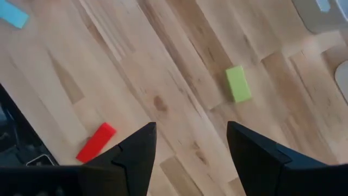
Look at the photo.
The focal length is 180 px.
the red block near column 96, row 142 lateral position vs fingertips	left: 16.5 cm
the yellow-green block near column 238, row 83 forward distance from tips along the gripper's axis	20.1 cm
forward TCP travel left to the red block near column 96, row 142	18.9 cm
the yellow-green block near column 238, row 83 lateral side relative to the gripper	right
